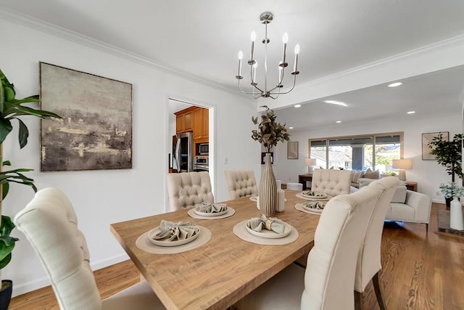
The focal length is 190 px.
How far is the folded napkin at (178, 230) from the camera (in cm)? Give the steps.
Endpoints: (151, 237), (199, 230)
Physical span ≈ 26.2 cm
Span in the image = √((199 − 151)² + (237 − 230)²) = 49 px
Depth = focal length × physical span / span in the image = 190 × 26.2 / 49 = 101.6 cm
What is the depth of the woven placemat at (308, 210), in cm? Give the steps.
Endpoints: (294, 205), (321, 213)
Physical span ≈ 23.3 cm
Span in the image = √((321 − 294)² + (213 − 205)²) = 28 px
Depth = focal length × physical span / span in the image = 190 × 23.3 / 28 = 158.1 cm
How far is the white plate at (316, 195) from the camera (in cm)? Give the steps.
Endpoints: (301, 194), (328, 196)
Physical span ≈ 28.6 cm
Span in the image = √((328 − 301)² + (196 − 194)²) = 27 px
Depth = focal length × physical span / span in the image = 190 × 28.6 / 27 = 201.3 cm
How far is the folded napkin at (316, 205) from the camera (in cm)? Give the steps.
Endpoints: (302, 204), (325, 205)
Physical span ≈ 19.1 cm
Span in the image = √((325 − 302)² + (205 − 204)²) = 23 px
Depth = focal length × physical span / span in the image = 190 × 19.1 / 23 = 157.8 cm
